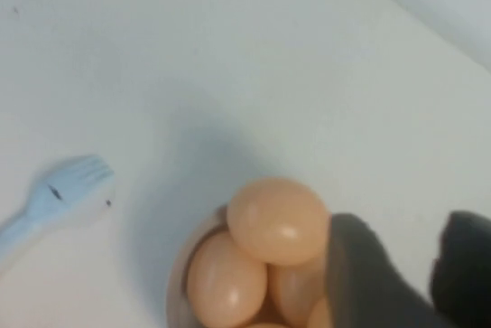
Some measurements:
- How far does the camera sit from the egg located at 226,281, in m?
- About 0.269 m.
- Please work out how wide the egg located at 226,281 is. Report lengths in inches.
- About 1.7 in.
